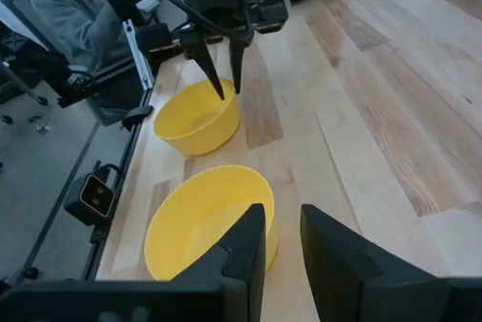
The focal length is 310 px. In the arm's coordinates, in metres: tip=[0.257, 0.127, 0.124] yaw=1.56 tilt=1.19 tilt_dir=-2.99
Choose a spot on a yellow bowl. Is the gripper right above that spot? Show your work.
Yellow bowl: at (187, 116)
Where the gripper would land: below the image
Offset right in the image: about -0.159 m
Offset up in the image: about 0.296 m
Image right, in the arm's axes = (cos(yaw), sin(yaw)) = (cos(1.56), sin(1.56)) = (0.011, 1.000)
Image up, in the arm's axes = (-sin(yaw), cos(yaw)) = (-1.000, 0.011)
Move = offset right * image right + offset up * image up = -0.159 * (0.011, 1.000) + 0.296 * (-1.000, 0.011) = (-0.298, -0.156) m
New position = tip + move = (0.257, 0.127) + (-0.298, -0.156) = (-0.041, -0.029) m
Length of the move = sqrt((-0.298)^2 + (-0.156)^2) = 0.336 m
Lined up (within 0.02 m)? 0.336 >= 0.02, so no
